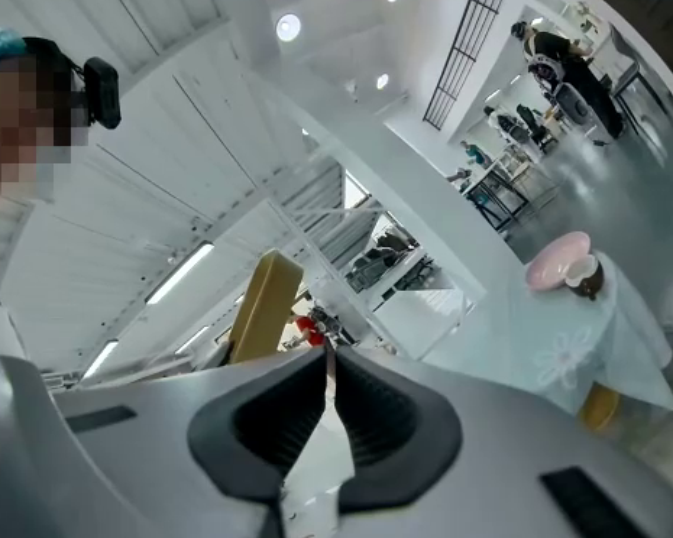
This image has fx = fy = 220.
Give the 3D distance separating the point at (172, 330) and the point at (271, 327). Give it in m. Roughly is fine. Reply in plain English.

Approximately 5.4m.

which one closer to camera, the point at (291, 107) or the point at (172, 330)? Reply in plain English.

Should be the point at (291, 107).

Next, the distance between the point at (261, 158) and the point at (132, 208). Give it in m. Roughly is fine. Reply in plain English.

My estimate is 1.5m.

